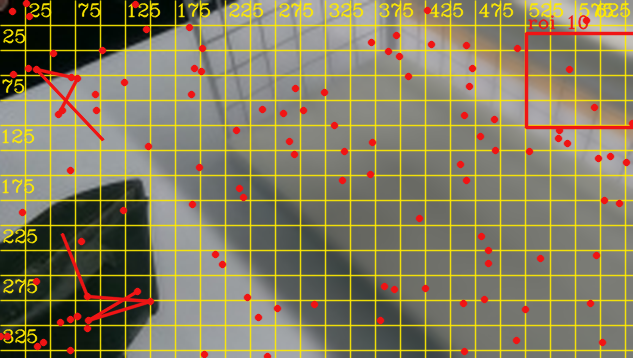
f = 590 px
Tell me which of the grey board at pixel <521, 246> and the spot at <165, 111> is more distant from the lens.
the spot at <165, 111>
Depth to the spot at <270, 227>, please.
36.8 centimeters
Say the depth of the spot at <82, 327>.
7.2 centimeters
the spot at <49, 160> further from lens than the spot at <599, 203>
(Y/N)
Y
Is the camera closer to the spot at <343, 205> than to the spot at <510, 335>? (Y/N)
N
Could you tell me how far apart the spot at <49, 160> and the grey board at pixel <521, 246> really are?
32.5 centimeters
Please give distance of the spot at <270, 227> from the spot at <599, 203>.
19.8 centimeters
